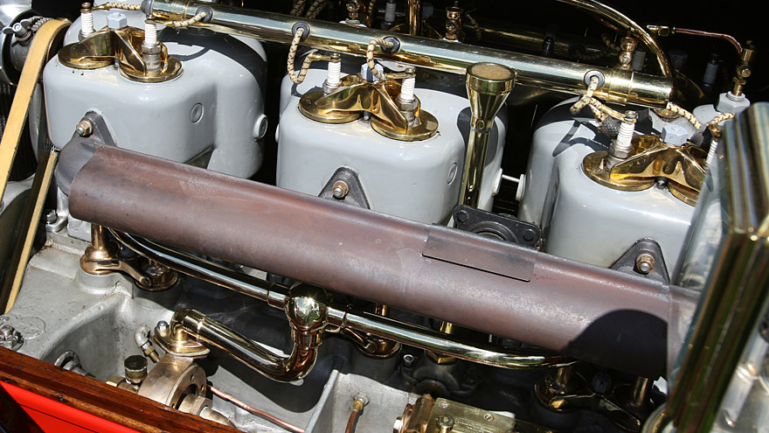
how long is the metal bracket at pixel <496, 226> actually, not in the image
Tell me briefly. Approximately 0.11 meters.
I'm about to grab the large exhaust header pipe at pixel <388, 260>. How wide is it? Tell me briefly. About 0.09 meters across.
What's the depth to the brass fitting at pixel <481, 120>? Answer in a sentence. I'd estimate 1.30 meters.
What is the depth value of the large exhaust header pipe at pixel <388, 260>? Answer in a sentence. The camera is 1.24 meters from the large exhaust header pipe at pixel <388, 260>.
